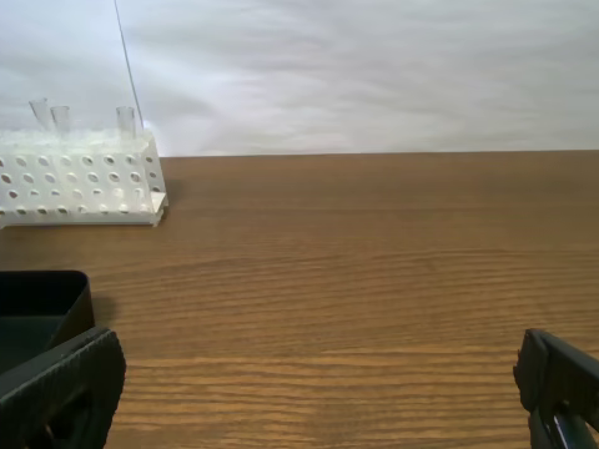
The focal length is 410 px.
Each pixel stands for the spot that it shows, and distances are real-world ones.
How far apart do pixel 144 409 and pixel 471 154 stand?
0.56m

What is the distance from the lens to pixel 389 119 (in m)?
0.60

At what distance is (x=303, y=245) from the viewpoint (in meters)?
0.43

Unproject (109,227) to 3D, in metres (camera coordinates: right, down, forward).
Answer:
(-0.212, 0.004, 0.466)

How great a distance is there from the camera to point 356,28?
0.54 metres

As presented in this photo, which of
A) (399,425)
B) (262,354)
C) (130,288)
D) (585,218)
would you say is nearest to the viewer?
(399,425)

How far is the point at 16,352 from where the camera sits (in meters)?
0.32

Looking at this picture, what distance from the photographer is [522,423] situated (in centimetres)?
25.5

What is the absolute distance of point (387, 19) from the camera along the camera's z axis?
531 mm

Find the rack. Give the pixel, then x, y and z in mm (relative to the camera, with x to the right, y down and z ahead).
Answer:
[65,181], at (-248, -46, 445)

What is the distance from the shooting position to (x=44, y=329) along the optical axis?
333mm

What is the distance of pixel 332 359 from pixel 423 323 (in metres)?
0.08

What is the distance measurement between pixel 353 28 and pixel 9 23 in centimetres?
43.7

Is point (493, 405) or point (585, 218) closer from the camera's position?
point (493, 405)

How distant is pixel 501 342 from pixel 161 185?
0.38m

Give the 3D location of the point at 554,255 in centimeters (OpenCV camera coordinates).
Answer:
(26.1, 3.1, 40.4)

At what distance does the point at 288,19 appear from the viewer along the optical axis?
533mm

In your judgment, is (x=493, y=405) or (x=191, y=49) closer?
(x=493, y=405)
